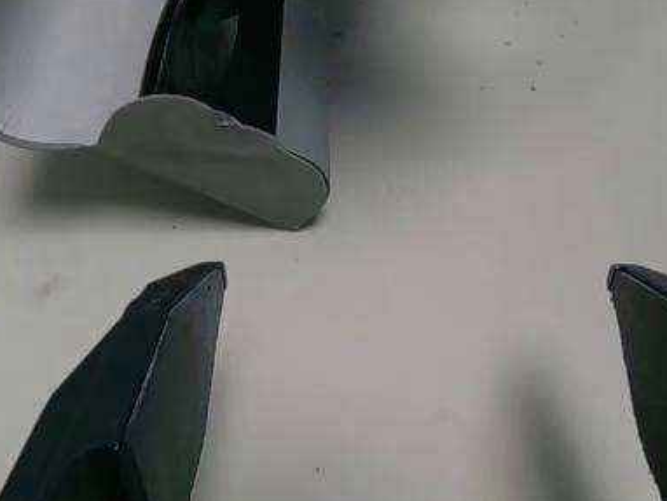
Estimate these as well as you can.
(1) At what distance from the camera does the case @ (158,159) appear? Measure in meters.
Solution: 0.175 m.
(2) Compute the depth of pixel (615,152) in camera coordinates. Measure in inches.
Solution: 7.9 in.
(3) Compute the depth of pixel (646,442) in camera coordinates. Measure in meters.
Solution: 0.105 m.
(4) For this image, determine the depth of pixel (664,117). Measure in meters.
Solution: 0.210 m.
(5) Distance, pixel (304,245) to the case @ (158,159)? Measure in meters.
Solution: 0.043 m.
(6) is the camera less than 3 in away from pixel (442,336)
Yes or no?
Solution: No.
